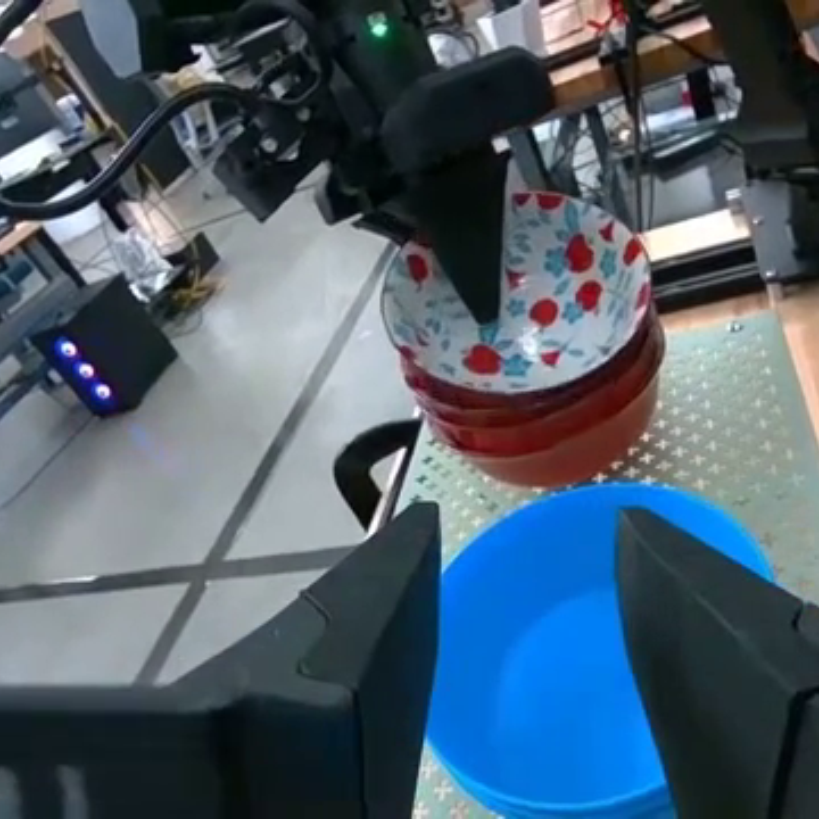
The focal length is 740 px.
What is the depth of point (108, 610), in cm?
236.2
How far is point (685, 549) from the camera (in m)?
0.090
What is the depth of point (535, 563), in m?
0.277
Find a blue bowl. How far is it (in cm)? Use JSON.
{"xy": [542, 742], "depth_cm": 23.2}
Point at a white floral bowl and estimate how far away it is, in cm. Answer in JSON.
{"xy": [576, 265], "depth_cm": 34.1}
